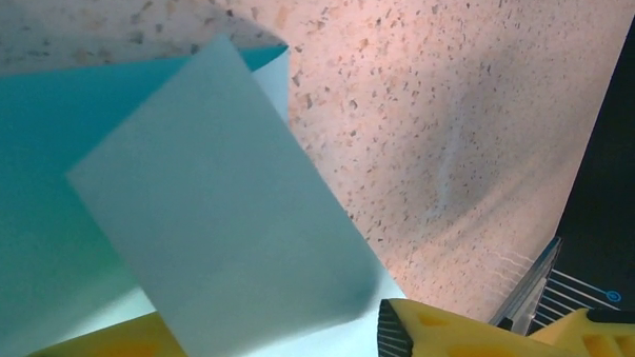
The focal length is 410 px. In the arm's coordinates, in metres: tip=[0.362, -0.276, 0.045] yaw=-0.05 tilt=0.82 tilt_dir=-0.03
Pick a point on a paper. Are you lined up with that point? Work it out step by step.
Paper: at (203, 191)
Where the gripper would land if lowered straight down: (303, 317)
Offset right in the image ≈ -0.017 m
Offset up in the image ≈ 0.038 m
Image right, in the arm's axes = (cos(yaw), sin(yaw)) = (cos(-0.05), sin(-0.05)) = (0.999, -0.050)
Image up, in the arm's axes = (-sin(yaw), cos(yaw)) = (0.050, 0.999)
Move = offset right × image right + offset up × image up = -0.017 × (0.999, -0.050) + 0.038 × (0.050, 0.999) = (-0.015, 0.039) m
Target = tip + move = (0.362, -0.276) + (-0.015, 0.039) = (0.347, -0.237) m
Distance to move = √((-0.015)² + 0.039²) = 0.042 m
Lined up (within 0.02 m)? 0.042 ≥ 0.02, so no
